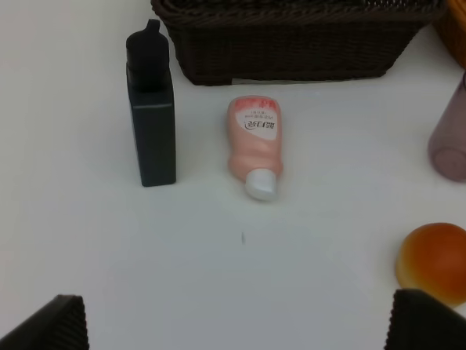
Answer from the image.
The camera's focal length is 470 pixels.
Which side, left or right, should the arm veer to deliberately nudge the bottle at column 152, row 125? left
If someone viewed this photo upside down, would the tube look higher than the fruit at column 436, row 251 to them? no
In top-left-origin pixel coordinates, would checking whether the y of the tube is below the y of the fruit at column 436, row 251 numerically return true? yes
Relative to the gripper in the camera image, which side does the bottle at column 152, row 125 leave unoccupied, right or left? right
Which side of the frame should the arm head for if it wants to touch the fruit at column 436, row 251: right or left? right
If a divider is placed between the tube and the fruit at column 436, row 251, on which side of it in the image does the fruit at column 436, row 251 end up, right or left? right
